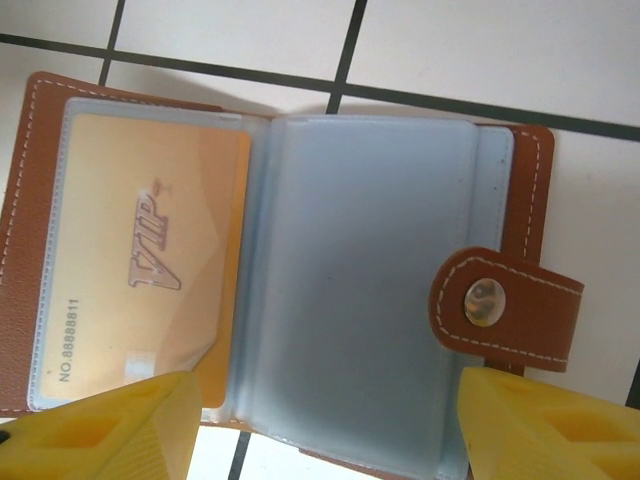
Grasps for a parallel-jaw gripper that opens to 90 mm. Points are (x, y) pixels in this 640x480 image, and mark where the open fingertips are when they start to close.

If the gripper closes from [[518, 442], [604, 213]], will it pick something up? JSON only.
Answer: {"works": true}

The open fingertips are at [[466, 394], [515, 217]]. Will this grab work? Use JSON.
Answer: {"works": true}

